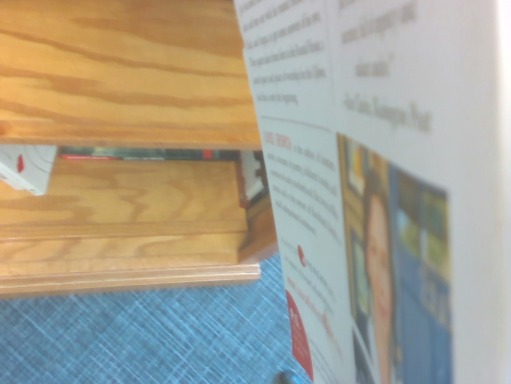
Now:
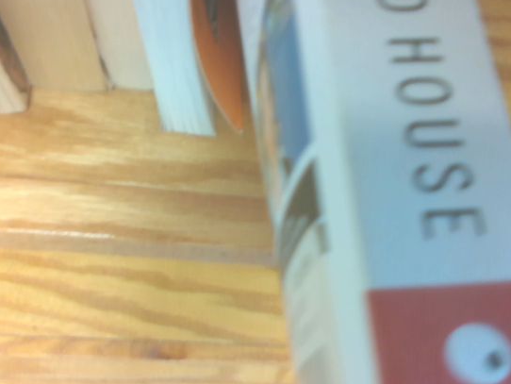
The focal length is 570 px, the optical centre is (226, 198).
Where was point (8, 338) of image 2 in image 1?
out of view
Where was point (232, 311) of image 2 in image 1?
[50, 94]
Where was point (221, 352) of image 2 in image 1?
[40, 129]
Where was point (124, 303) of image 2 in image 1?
out of view
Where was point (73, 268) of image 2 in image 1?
out of view
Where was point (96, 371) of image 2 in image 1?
out of view
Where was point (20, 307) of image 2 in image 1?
out of view
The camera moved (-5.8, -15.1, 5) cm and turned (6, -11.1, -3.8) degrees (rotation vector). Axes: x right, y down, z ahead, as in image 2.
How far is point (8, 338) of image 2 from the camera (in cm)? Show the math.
In image 1: out of view, so can't triangulate
Estimated depth: about 48.2 cm
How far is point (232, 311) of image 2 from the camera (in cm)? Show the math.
In image 1: (50, 94)
Lens distortion: small
Without the rotation = (50, 94) rotated by (-6, 11.1, 3.8) degrees = (172, 150)
Parallax in y = 150 - 311 = -161 px
Pixels from centre = 150 - 198 = -48 px
Depth = (focal length * move down - pixels from centre * move ahead) / parallax = (570 * (-15.1) - (-48) * 5) / (-161) = (-8607 - (-240)) / (-161) = -8367 / (-161) = 52.0 cm
